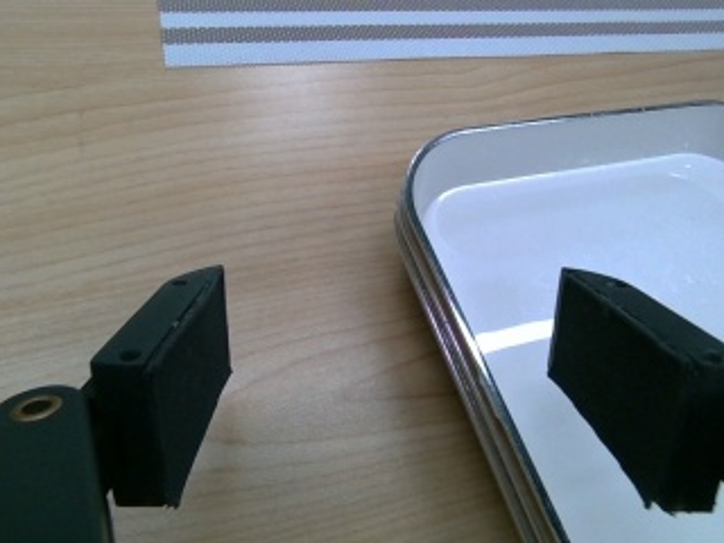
distance camera to the wooden table at 152,170: 158 mm
the surface at 134,428 or the surface at 96,96 farther away: The surface at 96,96
distance from camera to the surface at 566,229: 165 mm
camera proximity the surface at 654,100 vs the surface at 596,130: The surface at 596,130
depth reading for the surface at 96,116: 166 mm
3D distance between the wooden table at 152,170 and the surface at 96,96: 42 mm
